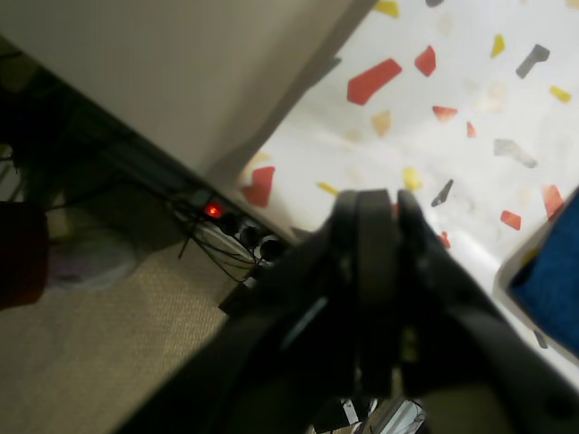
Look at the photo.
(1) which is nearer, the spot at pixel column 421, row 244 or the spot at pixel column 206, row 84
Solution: spot at pixel column 421, row 244
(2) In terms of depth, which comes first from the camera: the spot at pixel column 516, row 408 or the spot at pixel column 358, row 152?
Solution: spot at pixel column 516, row 408
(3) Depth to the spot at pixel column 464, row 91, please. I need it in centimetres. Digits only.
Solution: 17.7
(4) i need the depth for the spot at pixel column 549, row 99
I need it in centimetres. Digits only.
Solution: 17.8
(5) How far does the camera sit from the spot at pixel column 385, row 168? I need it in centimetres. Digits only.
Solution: 17.8
